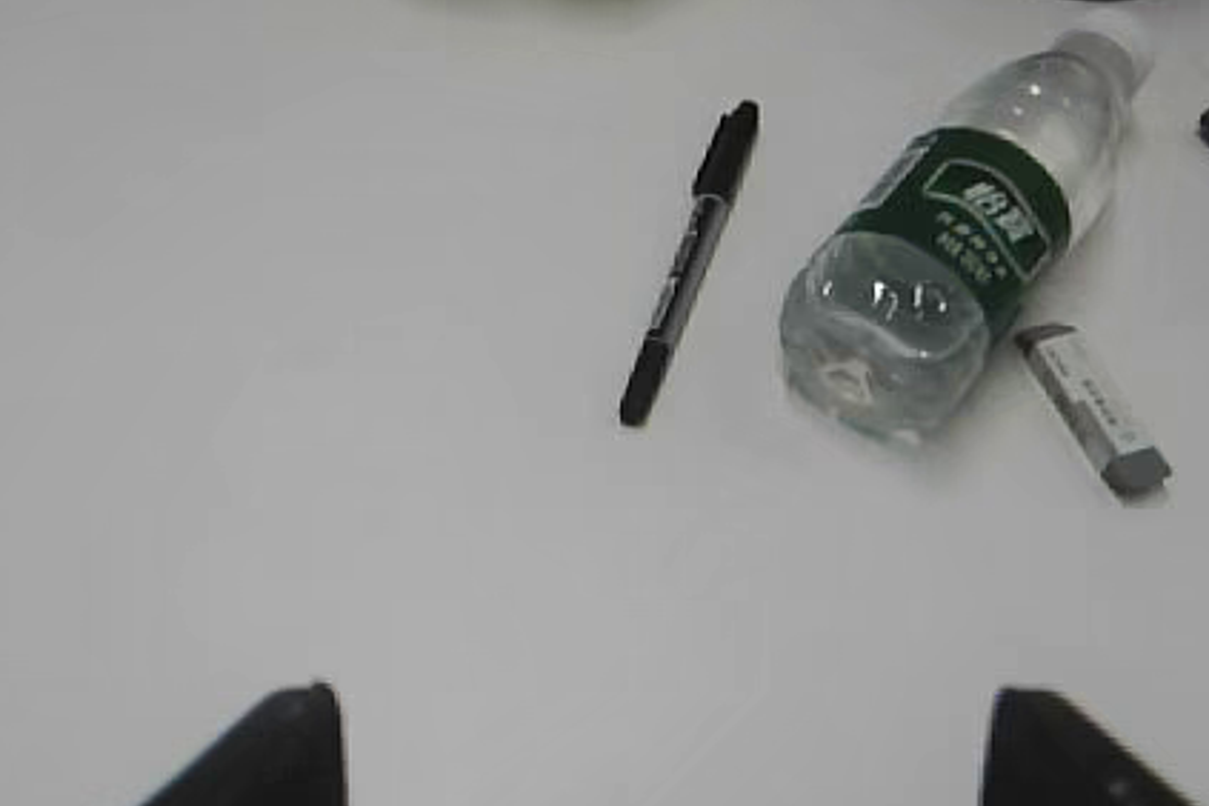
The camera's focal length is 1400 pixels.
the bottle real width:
5.3 centimeters
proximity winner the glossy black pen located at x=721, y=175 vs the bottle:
the bottle
